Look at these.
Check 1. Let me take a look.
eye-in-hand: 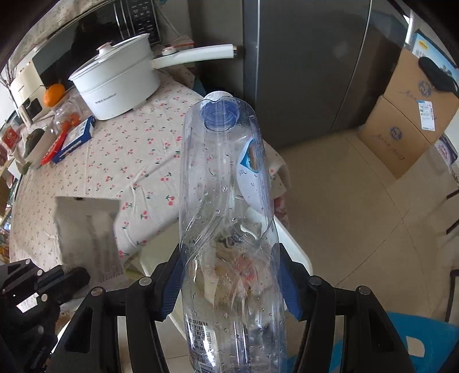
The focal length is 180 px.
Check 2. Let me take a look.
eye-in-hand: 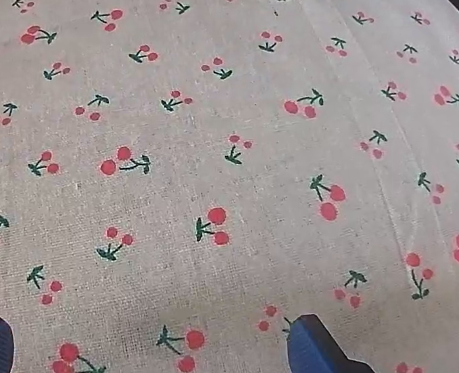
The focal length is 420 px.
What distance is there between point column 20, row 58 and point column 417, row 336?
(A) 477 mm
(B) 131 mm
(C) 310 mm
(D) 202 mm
D
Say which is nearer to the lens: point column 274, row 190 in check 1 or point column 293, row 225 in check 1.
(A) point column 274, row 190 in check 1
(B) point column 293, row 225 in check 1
A
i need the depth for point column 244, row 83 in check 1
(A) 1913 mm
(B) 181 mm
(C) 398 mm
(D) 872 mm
C
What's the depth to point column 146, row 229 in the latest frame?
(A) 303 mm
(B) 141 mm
B
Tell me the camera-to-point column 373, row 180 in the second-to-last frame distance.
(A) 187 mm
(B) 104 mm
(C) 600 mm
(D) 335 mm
C
